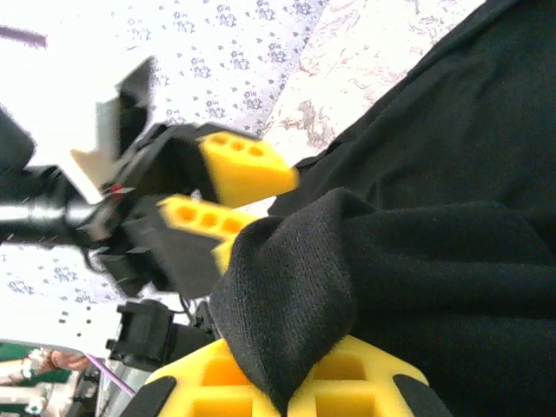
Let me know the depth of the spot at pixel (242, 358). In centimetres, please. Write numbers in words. seven centimetres
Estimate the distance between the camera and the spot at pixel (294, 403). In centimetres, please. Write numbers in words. six centimetres
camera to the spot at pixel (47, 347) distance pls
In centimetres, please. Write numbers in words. forty-one centimetres
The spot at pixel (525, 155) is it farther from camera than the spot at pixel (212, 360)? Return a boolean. true
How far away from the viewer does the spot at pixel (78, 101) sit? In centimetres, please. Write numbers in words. fifteen centimetres
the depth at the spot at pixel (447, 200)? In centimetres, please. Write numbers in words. twenty-six centimetres
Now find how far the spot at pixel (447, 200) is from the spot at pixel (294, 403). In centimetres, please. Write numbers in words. twenty-four centimetres
